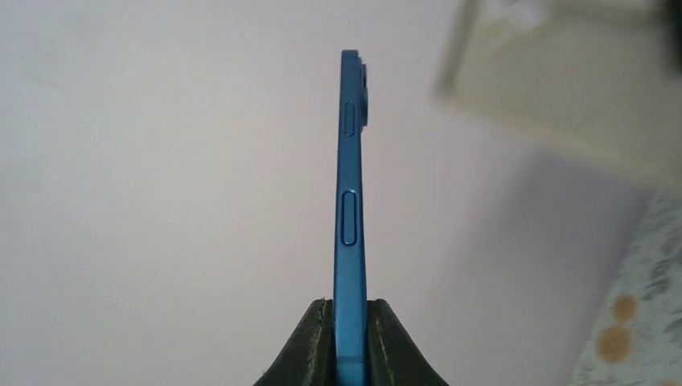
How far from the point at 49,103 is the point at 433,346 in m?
0.518

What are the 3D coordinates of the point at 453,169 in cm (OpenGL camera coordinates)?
(12.8, 2.6, -40.1)

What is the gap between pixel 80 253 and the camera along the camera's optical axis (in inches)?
15.07

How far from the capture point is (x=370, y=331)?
0.073 metres

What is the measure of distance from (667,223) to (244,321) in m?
0.465

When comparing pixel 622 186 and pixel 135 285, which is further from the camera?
pixel 622 186

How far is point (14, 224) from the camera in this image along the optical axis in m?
0.387

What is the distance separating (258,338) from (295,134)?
228 mm

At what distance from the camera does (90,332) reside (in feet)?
1.234

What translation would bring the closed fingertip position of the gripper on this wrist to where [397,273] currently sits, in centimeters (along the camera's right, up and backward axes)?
(6.0, -5.7, -29.4)

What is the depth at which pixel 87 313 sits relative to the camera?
0.378 meters

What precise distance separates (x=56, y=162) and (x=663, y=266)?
0.657m

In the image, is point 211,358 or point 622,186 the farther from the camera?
point 622,186

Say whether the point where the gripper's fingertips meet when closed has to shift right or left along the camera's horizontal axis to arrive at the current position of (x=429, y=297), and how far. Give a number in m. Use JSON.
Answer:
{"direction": "right", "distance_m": 0.096}

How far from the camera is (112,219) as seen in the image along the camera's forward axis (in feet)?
1.266

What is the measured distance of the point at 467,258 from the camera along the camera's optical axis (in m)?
0.395

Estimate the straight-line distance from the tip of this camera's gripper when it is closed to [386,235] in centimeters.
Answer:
30.1

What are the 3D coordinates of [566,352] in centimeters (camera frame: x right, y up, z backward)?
(25.6, -18.3, -39.3)

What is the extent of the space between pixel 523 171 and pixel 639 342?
19.8 centimetres

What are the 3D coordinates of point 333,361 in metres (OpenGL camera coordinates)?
(-0.002, -0.035, -0.072)

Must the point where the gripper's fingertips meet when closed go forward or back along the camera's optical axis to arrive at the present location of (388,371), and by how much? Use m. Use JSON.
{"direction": "back", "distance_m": 0.038}

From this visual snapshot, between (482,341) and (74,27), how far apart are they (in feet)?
1.947

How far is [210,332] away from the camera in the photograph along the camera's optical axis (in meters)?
0.377

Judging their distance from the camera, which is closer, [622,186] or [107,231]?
[107,231]

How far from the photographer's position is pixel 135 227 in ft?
1.265
